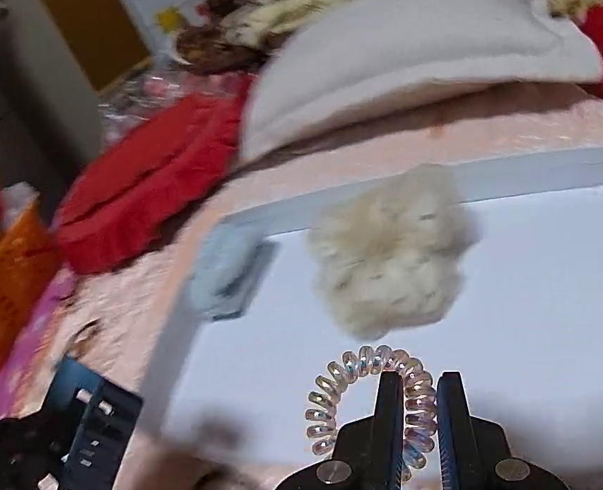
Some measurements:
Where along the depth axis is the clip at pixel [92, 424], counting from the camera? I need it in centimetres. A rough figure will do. Estimated at 18 cm.
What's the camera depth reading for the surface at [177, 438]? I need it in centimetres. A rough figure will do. I'd estimate 28 cm.
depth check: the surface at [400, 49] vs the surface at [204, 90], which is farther The surface at [204, 90], it's more distant.
